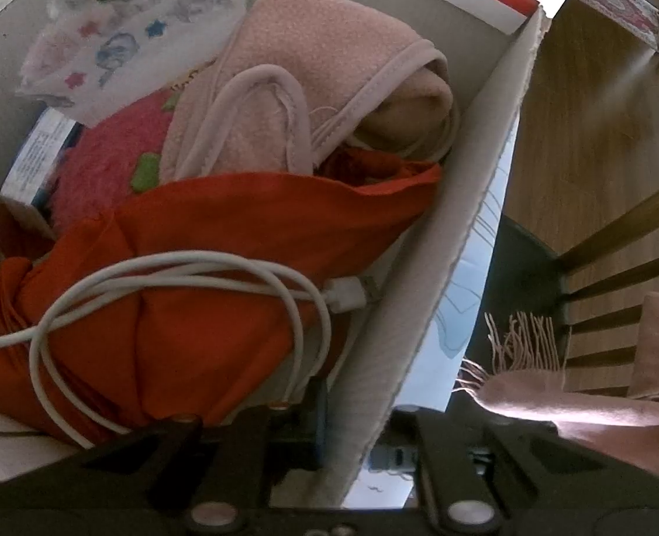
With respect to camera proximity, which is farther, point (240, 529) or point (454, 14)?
point (454, 14)

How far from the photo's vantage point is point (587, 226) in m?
1.21

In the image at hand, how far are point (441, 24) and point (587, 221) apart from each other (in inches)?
48.68

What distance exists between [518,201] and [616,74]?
1.11 metres

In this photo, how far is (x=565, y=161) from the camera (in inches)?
50.57

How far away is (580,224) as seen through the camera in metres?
1.20

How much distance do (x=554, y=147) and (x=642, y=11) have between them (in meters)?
1.77

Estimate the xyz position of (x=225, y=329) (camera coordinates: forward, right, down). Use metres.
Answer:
(0.156, -0.038, 0.022)

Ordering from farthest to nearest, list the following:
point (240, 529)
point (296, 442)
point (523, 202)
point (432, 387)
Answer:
point (523, 202) > point (432, 387) > point (296, 442) > point (240, 529)

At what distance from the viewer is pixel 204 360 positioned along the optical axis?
15.3 centimetres

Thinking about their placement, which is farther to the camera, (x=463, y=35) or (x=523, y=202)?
(x=523, y=202)

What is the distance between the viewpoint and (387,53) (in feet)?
0.55

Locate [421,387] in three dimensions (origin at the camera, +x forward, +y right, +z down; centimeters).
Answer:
(21.6, 4.8, 6.1)

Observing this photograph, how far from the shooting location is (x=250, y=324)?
0.16m

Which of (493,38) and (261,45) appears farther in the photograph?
(493,38)

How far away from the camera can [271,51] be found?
0.493ft

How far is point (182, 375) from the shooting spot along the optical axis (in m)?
0.15

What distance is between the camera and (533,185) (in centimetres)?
122.0

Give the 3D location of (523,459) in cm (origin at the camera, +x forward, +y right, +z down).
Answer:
(6.8, 3.5, 3.4)

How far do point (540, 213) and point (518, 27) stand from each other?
1114 mm

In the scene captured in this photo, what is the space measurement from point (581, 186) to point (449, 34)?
1279 millimetres

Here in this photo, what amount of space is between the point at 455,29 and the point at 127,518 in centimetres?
27.7

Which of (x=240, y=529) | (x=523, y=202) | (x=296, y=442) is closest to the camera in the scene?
(x=240, y=529)
